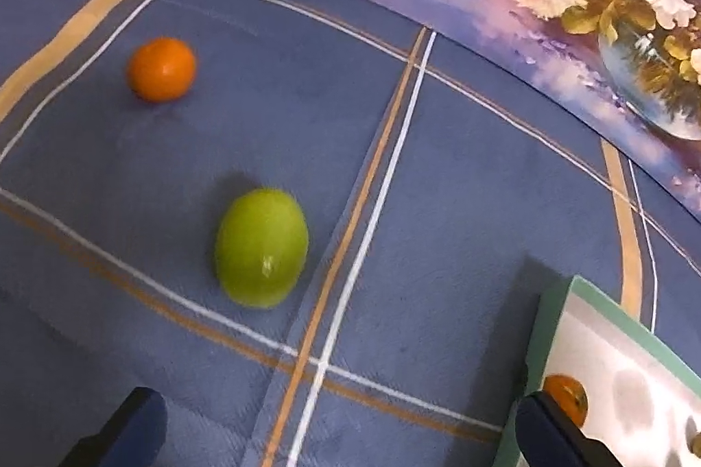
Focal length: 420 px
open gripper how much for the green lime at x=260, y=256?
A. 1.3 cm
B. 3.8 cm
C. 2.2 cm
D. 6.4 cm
B
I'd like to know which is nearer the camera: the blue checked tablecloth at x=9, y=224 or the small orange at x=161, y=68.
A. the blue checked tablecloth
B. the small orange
A
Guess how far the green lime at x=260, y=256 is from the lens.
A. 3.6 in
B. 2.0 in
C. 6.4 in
C
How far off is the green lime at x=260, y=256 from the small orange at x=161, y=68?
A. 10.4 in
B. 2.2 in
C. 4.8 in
C
